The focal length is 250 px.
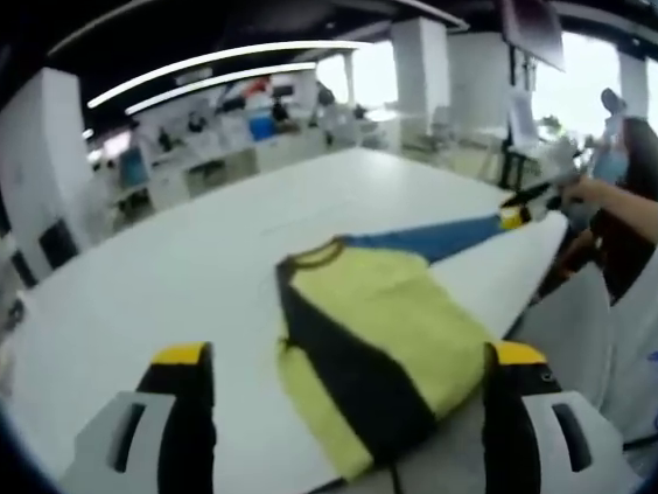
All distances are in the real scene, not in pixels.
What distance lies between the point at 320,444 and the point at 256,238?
20.76 inches

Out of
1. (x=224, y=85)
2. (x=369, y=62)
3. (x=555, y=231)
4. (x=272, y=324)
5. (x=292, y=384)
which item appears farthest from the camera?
(x=224, y=85)

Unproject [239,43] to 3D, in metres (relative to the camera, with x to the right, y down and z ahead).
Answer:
(-1.859, -3.953, 3.436)

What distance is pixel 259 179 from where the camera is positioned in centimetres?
111.4

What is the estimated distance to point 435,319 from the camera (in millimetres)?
349

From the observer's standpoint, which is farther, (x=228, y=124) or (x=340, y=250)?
(x=228, y=124)

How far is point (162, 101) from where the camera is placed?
443.2cm

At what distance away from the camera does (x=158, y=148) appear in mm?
4768

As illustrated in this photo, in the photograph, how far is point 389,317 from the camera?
0.377 m

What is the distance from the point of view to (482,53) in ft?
9.356

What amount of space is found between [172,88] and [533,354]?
7.044 m

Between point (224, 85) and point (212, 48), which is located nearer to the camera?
point (212, 48)

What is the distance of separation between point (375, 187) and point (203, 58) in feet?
16.646

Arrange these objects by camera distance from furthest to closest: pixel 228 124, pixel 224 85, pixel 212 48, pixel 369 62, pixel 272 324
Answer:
pixel 224 85 → pixel 369 62 → pixel 212 48 → pixel 228 124 → pixel 272 324

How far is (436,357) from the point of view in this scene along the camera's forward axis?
29.6 cm

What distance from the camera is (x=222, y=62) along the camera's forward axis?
4220 millimetres

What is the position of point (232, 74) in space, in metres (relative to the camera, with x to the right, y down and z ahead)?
(-2.540, -4.329, 4.846)

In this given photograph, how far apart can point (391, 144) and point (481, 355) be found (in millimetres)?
3267

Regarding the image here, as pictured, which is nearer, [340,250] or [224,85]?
[340,250]

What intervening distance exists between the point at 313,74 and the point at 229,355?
7.148 m

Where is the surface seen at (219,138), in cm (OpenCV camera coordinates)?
(-111.9, -107.9, 216.9)

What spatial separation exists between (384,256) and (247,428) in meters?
0.405

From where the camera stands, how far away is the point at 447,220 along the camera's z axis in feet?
1.959
